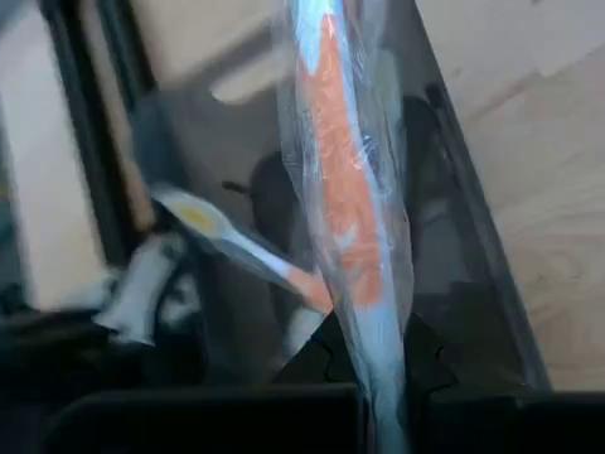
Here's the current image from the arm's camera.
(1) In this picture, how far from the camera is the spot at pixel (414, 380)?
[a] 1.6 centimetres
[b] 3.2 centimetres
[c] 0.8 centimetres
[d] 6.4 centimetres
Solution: [d]
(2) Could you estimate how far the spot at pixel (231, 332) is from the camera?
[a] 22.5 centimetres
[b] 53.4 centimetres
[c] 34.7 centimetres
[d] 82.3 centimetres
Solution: [a]
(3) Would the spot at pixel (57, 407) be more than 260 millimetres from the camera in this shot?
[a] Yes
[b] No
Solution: [b]
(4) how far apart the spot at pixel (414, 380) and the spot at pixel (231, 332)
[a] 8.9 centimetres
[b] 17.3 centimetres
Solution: [b]
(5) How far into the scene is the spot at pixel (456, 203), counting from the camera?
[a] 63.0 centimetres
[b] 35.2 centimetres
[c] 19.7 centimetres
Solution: [c]
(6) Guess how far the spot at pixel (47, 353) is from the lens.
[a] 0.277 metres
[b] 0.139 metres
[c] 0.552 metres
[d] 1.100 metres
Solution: [b]
